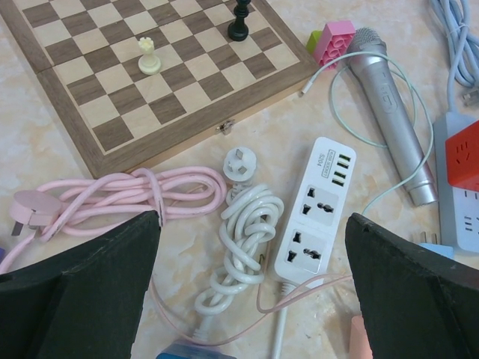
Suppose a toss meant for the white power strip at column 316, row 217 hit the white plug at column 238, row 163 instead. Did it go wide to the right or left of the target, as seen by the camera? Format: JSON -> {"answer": "left"}
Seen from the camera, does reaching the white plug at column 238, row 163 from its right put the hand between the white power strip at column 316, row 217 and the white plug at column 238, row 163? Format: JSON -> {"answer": "yes"}
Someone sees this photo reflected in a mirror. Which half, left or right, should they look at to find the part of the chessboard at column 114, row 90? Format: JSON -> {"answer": "right"}
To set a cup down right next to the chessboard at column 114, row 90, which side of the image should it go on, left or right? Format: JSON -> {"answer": "left"}
